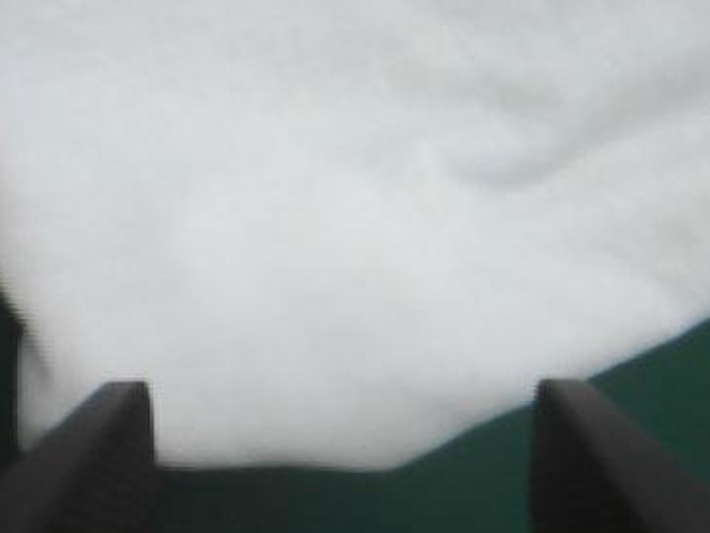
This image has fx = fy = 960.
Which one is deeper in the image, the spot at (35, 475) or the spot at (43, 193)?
the spot at (43, 193)

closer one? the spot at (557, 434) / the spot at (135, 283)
the spot at (557, 434)

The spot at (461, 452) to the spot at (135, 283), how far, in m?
about 0.077 m

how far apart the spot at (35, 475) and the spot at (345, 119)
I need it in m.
about 0.109 m

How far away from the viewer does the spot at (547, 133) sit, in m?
about 0.200 m

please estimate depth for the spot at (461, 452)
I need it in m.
about 0.203 m

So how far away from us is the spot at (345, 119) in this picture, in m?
about 0.186 m

